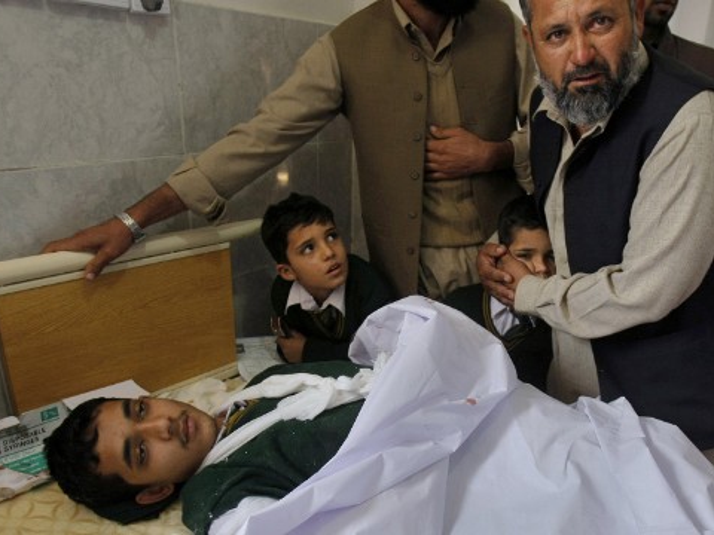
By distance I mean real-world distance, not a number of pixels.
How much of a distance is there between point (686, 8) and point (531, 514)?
2.13 meters

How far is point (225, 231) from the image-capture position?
5.55 feet

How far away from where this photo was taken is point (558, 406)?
3.82 ft

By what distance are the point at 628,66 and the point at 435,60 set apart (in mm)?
666

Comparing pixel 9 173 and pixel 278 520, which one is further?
pixel 9 173

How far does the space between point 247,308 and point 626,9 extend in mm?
1447

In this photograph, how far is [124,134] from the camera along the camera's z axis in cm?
157

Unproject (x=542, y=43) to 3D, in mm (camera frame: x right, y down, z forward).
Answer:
(387, -468, 1228)

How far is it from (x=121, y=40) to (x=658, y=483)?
1544mm

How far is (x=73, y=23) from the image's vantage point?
1407mm

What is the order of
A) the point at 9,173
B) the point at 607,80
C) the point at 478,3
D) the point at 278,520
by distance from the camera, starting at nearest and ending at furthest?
1. the point at 278,520
2. the point at 607,80
3. the point at 9,173
4. the point at 478,3

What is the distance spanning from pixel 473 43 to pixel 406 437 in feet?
3.84

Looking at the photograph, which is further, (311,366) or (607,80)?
(311,366)

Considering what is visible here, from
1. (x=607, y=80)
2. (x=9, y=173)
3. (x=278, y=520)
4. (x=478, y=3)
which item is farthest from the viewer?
(x=478, y=3)

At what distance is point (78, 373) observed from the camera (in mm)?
1466

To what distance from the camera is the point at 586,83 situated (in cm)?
117

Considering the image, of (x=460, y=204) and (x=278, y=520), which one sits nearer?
(x=278, y=520)

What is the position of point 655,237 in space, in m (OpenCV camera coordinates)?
(0.56, -0.06, 1.10)

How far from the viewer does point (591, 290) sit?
1.19 m

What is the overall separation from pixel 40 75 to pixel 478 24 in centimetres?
117

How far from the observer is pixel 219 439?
130cm

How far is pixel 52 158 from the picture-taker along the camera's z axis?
1429mm

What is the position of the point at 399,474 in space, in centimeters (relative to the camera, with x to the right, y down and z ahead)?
(7, 35, 99)
